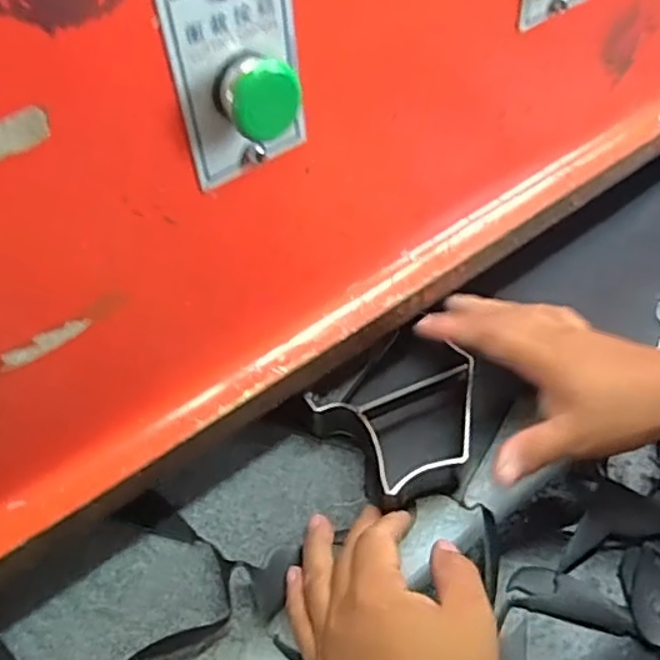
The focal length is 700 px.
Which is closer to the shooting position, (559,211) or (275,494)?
(275,494)

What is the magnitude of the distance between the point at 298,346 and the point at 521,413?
15.5cm

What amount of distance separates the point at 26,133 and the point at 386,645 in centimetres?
26.1

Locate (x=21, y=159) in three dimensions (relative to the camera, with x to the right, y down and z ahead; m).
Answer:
(-0.117, -0.065, 0.266)

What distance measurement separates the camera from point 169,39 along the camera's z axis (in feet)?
0.903

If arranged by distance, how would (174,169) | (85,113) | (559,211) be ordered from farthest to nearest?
(559,211) → (174,169) → (85,113)

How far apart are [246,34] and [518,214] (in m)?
0.258

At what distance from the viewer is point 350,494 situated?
0.433 metres

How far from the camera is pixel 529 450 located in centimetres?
38.7

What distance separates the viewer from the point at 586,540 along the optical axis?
16.99 inches

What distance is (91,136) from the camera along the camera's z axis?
11.11 inches

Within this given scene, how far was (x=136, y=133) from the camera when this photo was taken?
0.965 feet

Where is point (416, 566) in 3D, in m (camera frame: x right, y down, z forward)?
(0.049, 0.135, 0.394)

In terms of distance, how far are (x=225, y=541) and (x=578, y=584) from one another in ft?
0.699

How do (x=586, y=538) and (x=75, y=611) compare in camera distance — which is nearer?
(x=75, y=611)

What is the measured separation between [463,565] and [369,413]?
0.114m

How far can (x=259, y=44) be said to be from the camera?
0.993 ft

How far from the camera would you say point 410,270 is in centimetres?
45.6

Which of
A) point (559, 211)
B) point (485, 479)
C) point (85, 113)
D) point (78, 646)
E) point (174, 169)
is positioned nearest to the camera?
point (85, 113)

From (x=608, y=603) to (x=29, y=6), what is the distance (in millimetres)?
414

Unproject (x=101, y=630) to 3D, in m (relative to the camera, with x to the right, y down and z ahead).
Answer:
(-0.128, 0.168, 0.384)

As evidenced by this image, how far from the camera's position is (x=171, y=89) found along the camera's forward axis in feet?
0.950

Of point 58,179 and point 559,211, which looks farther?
point 559,211
